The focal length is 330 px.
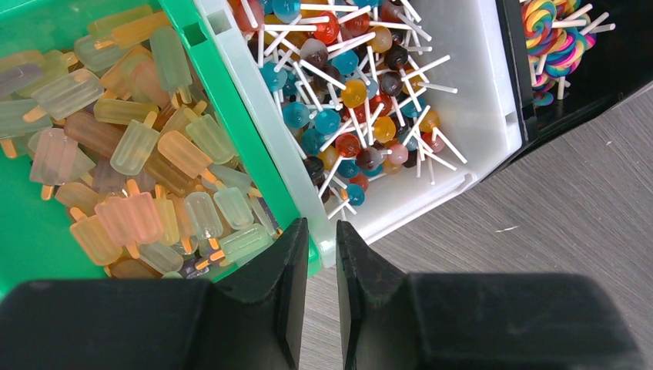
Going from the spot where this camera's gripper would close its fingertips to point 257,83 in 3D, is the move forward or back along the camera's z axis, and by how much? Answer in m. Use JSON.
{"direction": "back", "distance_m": 0.021}

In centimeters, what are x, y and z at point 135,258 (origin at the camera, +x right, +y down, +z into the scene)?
(-10.6, 4.0, 18.4)

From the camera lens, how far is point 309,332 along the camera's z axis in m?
0.266

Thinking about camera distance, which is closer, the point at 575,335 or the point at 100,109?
the point at 575,335

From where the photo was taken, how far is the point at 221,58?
0.405ft

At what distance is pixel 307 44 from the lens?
16.5 centimetres

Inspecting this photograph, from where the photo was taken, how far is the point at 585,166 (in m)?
0.301

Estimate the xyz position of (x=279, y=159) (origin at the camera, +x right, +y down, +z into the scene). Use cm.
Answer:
(-1.9, -1.1, 13.8)

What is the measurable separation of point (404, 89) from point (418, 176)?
58 millimetres

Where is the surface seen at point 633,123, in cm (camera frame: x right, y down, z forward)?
(28.2, -5.8, 30.2)

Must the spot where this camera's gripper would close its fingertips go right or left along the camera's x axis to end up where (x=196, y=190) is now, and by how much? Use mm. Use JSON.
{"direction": "left", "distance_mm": 71}

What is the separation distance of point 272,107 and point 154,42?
0.073 metres

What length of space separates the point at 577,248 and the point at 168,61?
0.387 m

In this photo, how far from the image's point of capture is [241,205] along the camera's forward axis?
7.63 inches

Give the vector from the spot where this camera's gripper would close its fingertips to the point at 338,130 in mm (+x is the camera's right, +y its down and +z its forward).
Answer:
(9, -49, 37)

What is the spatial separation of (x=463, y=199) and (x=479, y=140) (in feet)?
0.308

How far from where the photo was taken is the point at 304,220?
0.471 ft

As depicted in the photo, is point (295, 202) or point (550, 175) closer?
point (295, 202)

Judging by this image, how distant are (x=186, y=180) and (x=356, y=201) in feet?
0.329

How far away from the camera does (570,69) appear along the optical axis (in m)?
0.226

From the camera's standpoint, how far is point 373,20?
181 mm

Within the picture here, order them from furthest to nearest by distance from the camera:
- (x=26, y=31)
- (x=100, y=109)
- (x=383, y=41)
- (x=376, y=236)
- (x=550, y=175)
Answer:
(x=550, y=175) > (x=376, y=236) > (x=383, y=41) > (x=100, y=109) > (x=26, y=31)

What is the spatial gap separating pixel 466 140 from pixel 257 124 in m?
0.130

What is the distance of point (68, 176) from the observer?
0.550 ft

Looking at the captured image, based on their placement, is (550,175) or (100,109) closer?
(100,109)

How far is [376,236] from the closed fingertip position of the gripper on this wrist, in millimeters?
69

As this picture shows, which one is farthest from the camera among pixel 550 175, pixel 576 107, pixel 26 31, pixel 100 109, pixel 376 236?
pixel 550 175
